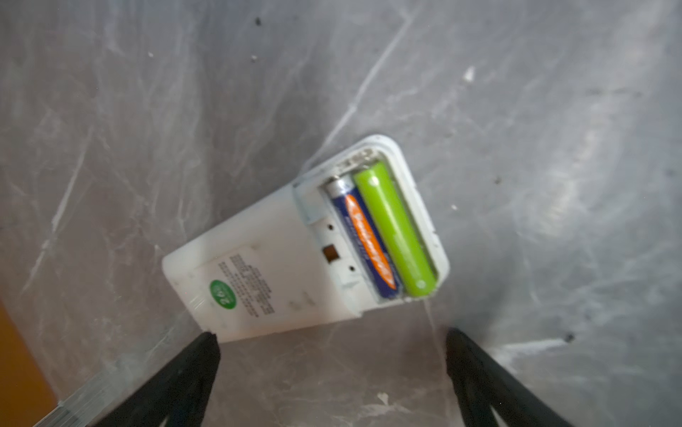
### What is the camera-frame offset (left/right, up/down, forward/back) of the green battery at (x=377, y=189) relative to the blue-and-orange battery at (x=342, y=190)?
1.1 cm to the right; 0.0 cm up; 0.4 cm back.

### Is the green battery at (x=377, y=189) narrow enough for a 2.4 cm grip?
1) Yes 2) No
1

